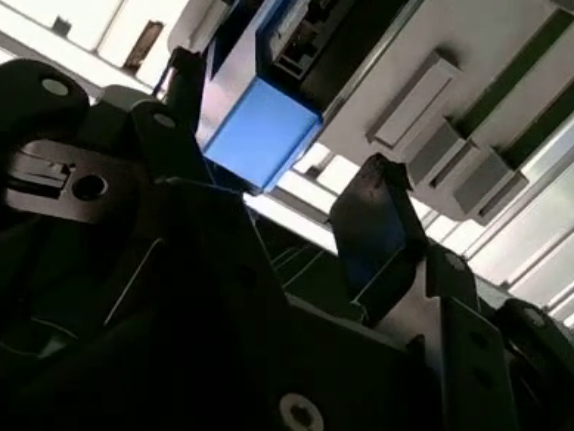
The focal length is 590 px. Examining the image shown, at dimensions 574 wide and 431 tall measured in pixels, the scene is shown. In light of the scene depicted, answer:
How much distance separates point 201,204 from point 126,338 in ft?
0.079

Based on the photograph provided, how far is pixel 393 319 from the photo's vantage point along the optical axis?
0.373 ft

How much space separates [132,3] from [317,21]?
175 millimetres

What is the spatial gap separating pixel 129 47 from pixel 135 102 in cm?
20.0

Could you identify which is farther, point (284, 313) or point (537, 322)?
point (537, 322)

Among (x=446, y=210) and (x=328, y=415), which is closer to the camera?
(x=328, y=415)

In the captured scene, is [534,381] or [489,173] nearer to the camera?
[534,381]

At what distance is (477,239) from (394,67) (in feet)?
0.450

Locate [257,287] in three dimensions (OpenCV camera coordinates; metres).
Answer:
(-0.004, 0.010, 0.079)

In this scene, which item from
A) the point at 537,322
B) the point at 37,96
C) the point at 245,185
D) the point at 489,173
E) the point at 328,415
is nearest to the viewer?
the point at 328,415

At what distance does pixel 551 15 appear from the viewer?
0.293 meters

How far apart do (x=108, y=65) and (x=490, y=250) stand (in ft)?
0.852

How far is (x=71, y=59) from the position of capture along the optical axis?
294 mm

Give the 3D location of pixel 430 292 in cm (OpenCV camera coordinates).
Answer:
(2.6, 1.4, 11.0)

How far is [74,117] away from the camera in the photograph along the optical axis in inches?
3.82

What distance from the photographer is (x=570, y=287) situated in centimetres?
40.8

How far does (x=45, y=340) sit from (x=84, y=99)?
5.063 ft

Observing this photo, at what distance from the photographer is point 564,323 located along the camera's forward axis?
0.426m

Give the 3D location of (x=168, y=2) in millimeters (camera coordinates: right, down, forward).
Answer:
(-59, -107, 282)

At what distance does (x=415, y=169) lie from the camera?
0.324 meters

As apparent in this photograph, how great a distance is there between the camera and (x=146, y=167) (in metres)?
0.096

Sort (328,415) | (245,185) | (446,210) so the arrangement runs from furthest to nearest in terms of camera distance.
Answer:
(446,210), (245,185), (328,415)

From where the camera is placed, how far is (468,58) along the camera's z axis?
0.302m
